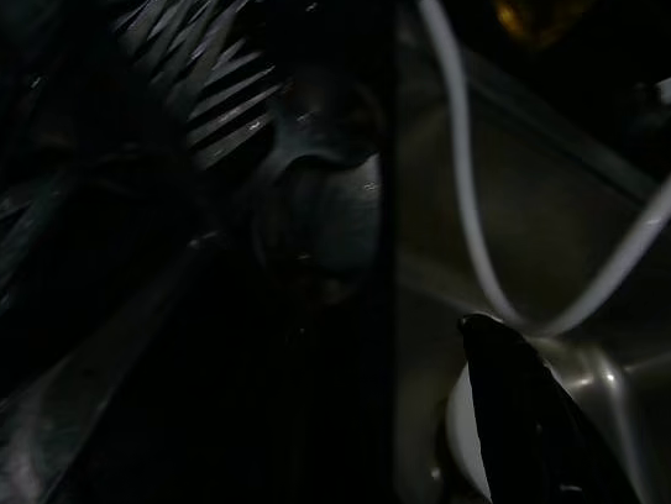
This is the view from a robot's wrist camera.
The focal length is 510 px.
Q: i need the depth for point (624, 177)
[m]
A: Somewhere near 0.396 metres.
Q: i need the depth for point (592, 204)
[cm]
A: That's 40.5 centimetres.
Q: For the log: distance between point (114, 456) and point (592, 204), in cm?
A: Straight line: 41.2 centimetres.
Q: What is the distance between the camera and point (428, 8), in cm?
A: 28.6 centimetres from the camera.
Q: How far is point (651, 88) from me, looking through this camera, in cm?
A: The camera is 38.8 centimetres from point (651, 88).
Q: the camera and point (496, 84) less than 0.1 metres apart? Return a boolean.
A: false
